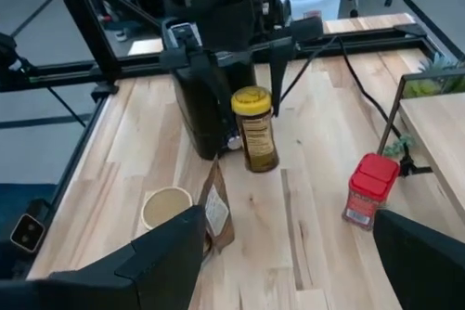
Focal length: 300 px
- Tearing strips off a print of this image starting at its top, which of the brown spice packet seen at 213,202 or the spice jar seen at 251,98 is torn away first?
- The spice jar.
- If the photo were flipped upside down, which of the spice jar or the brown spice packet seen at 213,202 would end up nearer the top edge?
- The brown spice packet.
